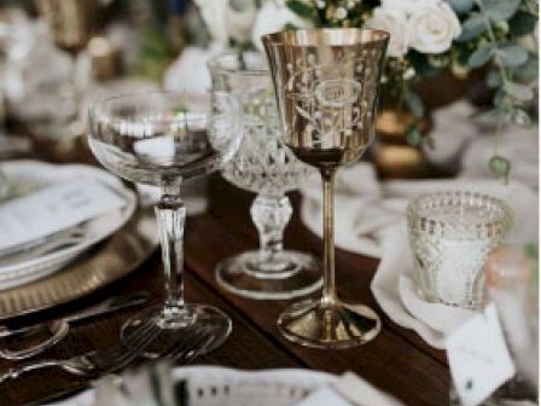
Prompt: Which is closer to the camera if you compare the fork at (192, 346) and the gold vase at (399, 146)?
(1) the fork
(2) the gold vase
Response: 1

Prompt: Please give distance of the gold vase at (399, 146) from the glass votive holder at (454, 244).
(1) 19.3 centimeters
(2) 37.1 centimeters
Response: 2

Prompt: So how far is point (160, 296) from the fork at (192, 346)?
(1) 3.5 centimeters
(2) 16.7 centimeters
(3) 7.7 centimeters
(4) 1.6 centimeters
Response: 3

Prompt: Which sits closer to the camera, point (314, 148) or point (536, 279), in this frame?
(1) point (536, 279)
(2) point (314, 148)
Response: 1

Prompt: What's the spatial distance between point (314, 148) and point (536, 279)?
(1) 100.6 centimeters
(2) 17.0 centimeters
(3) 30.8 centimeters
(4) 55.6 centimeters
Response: 2

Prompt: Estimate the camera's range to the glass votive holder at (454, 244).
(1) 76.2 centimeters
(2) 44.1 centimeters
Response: 1

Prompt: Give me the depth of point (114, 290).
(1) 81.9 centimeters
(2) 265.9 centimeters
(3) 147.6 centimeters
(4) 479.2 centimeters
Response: 1

